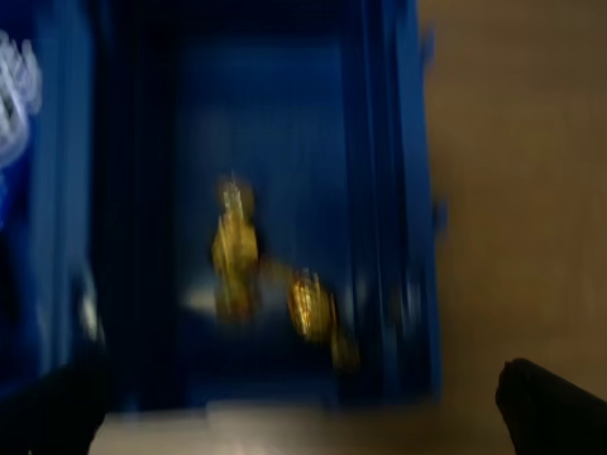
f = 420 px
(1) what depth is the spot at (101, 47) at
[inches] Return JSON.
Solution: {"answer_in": 4.7}
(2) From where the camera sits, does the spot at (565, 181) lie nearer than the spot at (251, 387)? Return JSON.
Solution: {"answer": false}
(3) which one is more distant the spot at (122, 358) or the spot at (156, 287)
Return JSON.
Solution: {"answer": "spot at (156, 287)"}
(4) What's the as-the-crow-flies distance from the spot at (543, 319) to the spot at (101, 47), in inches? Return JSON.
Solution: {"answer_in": 8.5}
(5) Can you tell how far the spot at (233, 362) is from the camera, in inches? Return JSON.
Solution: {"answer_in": 6.9}
